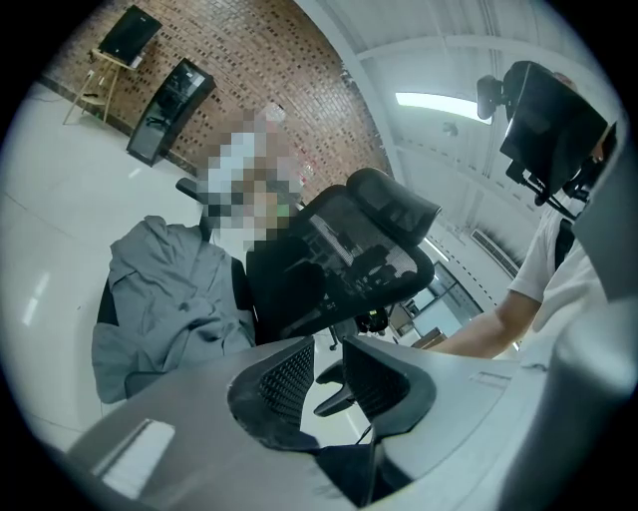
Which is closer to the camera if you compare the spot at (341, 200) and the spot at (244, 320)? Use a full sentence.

Of the spot at (244, 320) and the spot at (341, 200), the one nearer the lens is the spot at (244, 320).

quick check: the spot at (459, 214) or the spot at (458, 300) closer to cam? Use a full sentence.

In the depth comparison of the spot at (459, 214) and the spot at (458, 300), the closer one is the spot at (459, 214).

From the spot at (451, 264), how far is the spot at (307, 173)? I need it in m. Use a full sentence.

The estimated distance from the spot at (307, 173) to the spot at (451, 264) is 4.85 m.

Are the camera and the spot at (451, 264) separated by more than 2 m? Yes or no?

yes

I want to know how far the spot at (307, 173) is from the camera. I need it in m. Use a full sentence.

Measured from the camera, the spot at (307, 173) is 1.84 m away.

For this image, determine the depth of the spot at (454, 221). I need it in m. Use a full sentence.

Seen from the camera, the spot at (454, 221) lies at a depth of 2.59 m.

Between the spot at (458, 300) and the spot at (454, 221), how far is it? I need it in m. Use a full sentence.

The spot at (458, 300) lies at a distance from the spot at (454, 221) of about 2.85 m.

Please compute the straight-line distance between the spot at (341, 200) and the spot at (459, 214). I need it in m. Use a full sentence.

Taking depth into account, the spot at (341, 200) and the spot at (459, 214) are 3.19 m apart.

